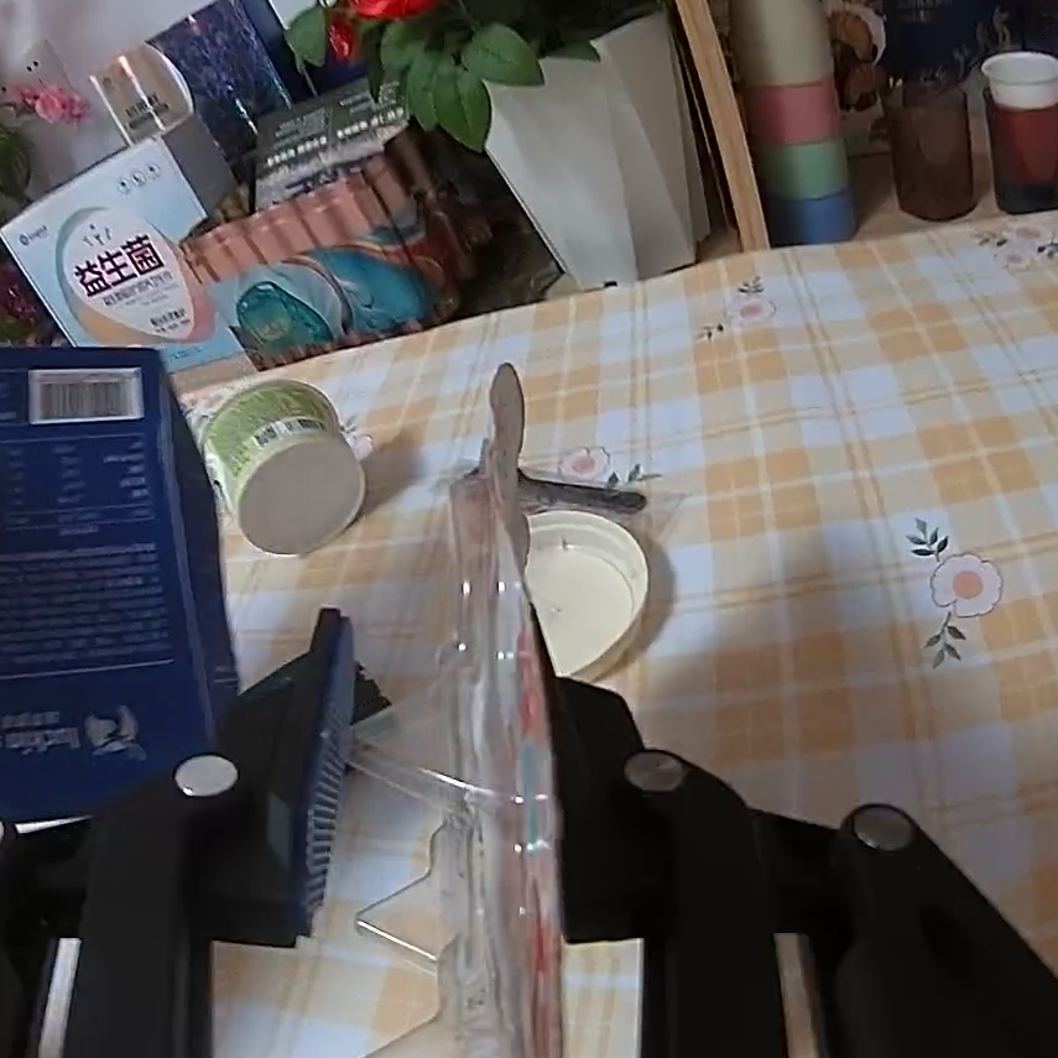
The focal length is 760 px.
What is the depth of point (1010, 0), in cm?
46.9
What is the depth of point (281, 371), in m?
0.607
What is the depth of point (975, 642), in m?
0.213
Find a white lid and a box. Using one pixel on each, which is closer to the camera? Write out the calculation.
White lid: pixel (303, 491), depth ≈ 38.6 cm
Box: pixel (22, 642), depth ≈ 20.9 cm
Compare the depths: 20.9 < 38.6
Closer to the camera: box
